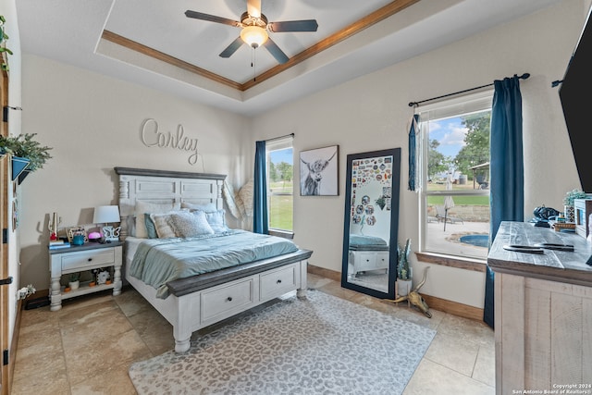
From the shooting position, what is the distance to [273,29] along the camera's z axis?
88.4 inches

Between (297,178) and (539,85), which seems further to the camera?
(297,178)

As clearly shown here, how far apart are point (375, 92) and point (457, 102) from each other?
988 mm

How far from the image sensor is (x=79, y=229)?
9.86ft

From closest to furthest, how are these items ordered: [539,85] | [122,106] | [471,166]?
[539,85] < [471,166] < [122,106]

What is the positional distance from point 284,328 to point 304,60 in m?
3.21

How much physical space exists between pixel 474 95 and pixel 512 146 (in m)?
0.65

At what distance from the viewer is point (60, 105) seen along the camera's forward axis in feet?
9.86

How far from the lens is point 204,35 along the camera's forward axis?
2873 millimetres

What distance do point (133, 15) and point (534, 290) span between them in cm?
372

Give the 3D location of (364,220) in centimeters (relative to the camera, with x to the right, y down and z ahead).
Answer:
(92, 31, 328)

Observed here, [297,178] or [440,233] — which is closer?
[440,233]

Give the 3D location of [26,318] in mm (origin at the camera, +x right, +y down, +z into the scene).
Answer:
(-2667, 1199, 2430)

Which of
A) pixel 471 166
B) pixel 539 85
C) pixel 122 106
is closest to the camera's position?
pixel 539 85

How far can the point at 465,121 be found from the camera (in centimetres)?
264

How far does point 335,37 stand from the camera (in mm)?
2881

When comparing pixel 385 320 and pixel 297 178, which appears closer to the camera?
pixel 385 320

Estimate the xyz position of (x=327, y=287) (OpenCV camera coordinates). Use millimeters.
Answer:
(437, 1229, 3365)

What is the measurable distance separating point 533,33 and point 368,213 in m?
2.29

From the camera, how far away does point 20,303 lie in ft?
8.39

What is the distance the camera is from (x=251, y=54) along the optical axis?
128 inches

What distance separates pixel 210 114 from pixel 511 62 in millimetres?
4140

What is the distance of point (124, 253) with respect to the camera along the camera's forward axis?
324cm
